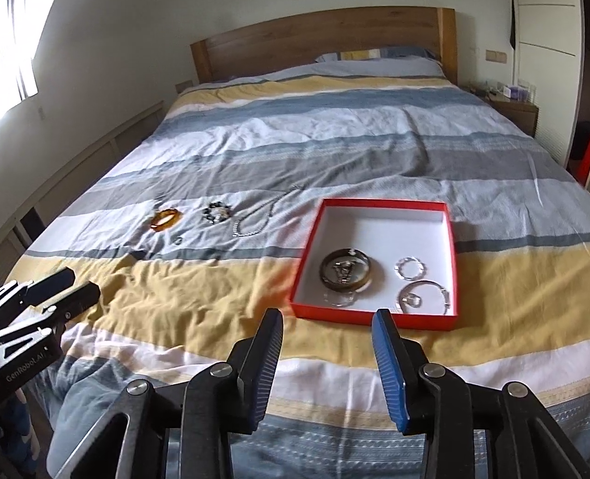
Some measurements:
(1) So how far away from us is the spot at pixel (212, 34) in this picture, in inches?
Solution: ~64.8 inches
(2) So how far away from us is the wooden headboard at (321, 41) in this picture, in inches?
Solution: ~61.0 inches
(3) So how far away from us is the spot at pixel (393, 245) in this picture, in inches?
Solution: ~16.3 inches
